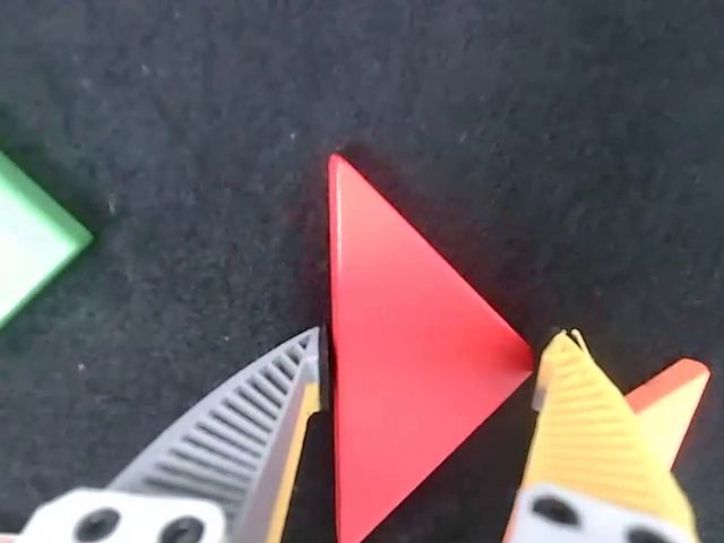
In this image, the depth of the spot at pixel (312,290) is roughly 10.9 cm.
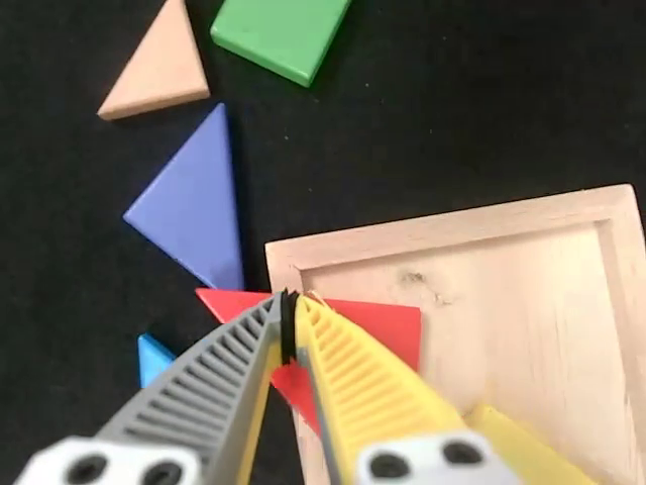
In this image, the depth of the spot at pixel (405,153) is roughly 15.3 cm.
